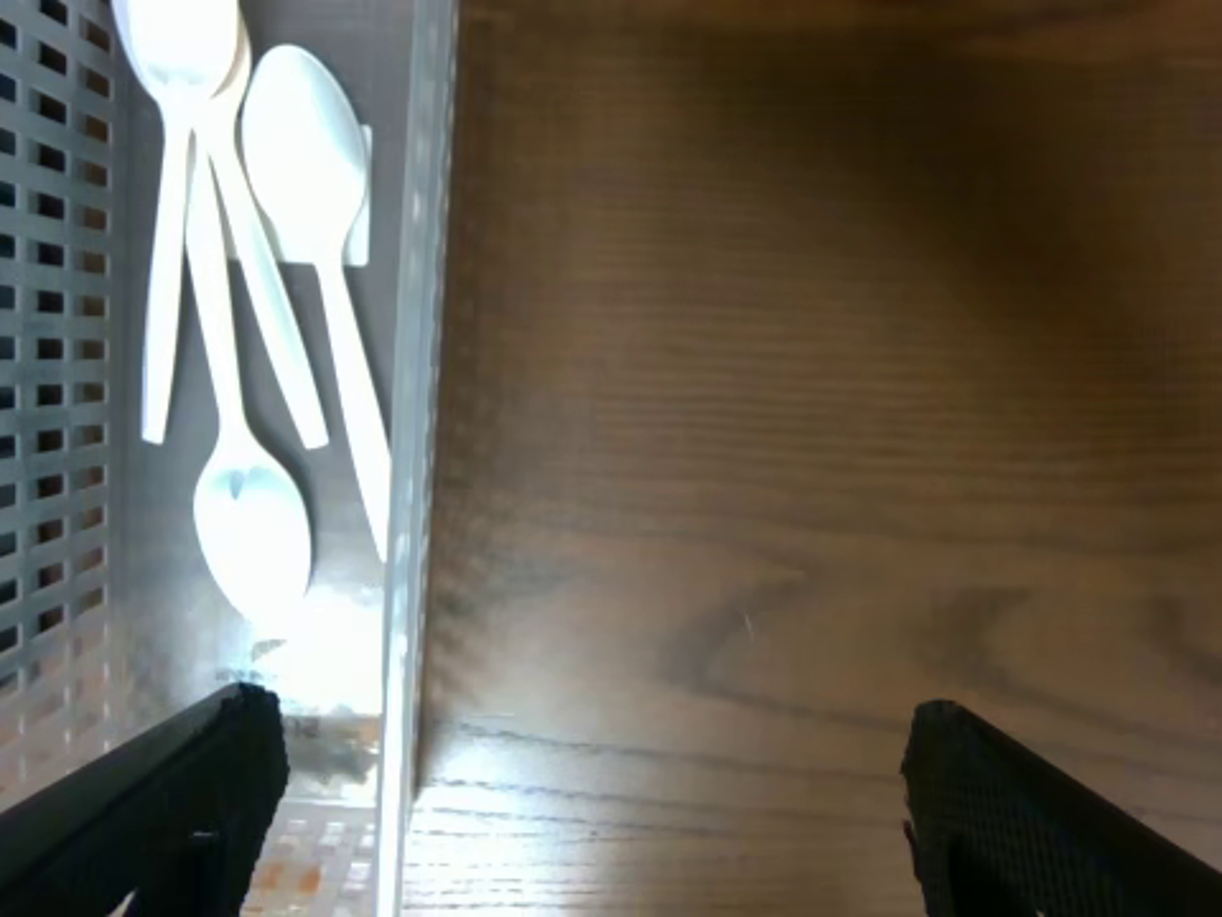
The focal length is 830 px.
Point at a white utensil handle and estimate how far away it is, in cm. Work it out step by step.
Pixel: (360, 406)
Endpoints: (326, 261), (386, 524)
Span in pixels = sqrt((386 - 326)**2 + (524 - 261)**2) = 270 px
Actual span ~ 8.8 cm
Depth = focal length * actual span / span in pixels = 830 * 8.8 / 270 = 27.1 cm
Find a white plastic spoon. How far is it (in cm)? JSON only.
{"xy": [253, 531], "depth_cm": 27.5}
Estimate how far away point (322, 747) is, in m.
0.289
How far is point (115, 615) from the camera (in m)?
0.279
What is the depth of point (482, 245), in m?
0.273
